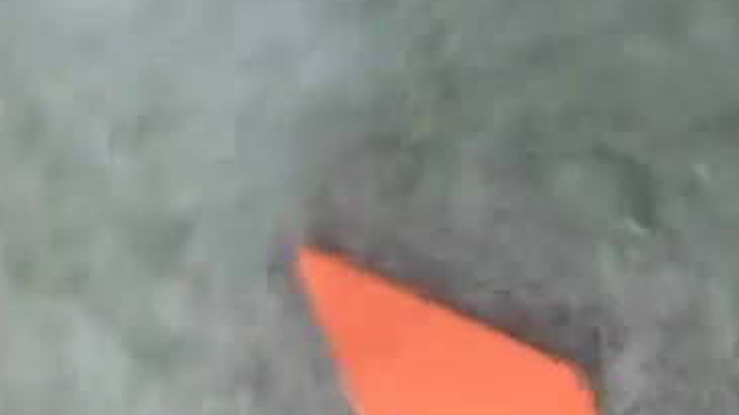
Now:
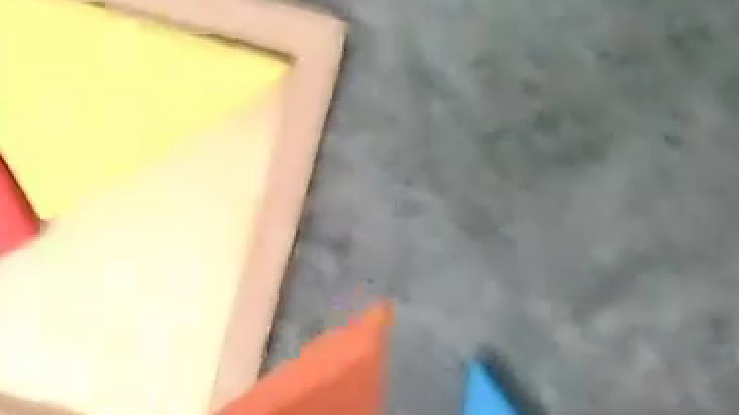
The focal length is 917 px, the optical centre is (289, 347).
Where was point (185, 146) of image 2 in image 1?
out of view
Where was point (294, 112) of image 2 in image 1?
out of view
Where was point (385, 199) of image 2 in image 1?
[24, 320]
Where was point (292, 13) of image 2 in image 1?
out of view
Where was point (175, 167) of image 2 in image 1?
out of view
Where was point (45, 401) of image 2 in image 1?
out of view
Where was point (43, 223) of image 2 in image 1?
out of view
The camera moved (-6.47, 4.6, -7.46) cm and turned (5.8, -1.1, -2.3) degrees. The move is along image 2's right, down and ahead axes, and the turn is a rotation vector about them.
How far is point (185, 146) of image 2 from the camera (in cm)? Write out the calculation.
Match in image 1: out of view, so can't triangulate
Depth by eye ≈ 22.7 cm
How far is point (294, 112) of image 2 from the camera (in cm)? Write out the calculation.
Match in image 1: out of view, so can't triangulate
Depth by eye ≈ 21.6 cm
